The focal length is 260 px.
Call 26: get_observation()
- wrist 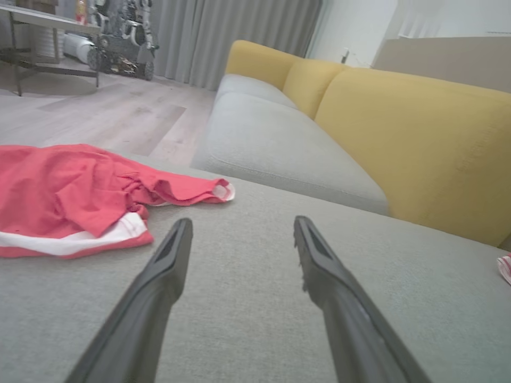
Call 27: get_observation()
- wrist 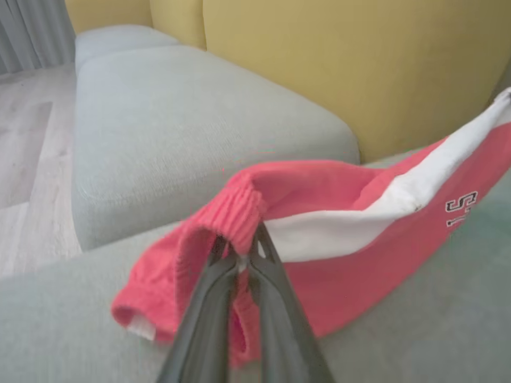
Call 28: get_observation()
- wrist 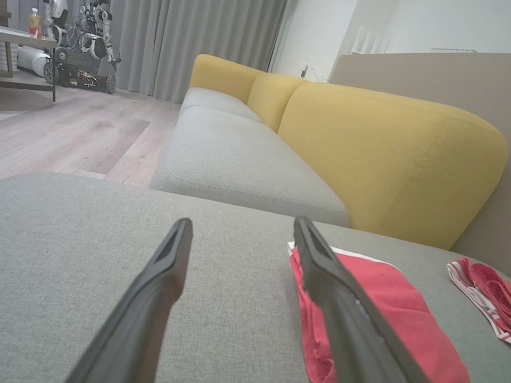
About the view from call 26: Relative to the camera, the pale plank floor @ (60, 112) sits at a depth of 5 ft.
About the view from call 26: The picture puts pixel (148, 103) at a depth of 7 ft.
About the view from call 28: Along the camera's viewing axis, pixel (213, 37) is 11 ft out.
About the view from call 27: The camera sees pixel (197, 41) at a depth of 4 ft.
